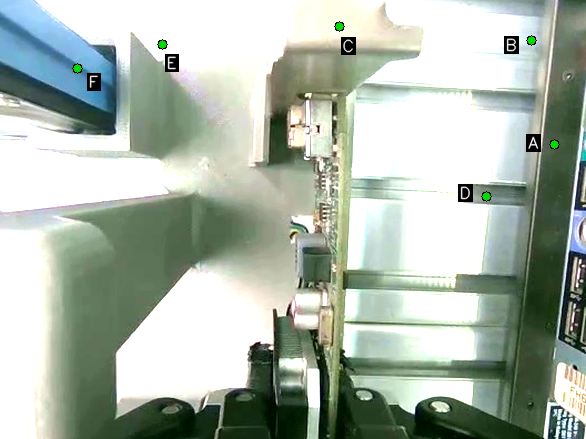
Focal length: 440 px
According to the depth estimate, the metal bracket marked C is 0.076 meters from the camera.
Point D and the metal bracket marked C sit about 0.141 meters from each other.
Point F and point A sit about 0.170 meters from each other.
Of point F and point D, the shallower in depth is point F.
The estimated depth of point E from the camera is 0.173 meters.
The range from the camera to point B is 0.186 meters.
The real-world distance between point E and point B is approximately 0.152 meters.
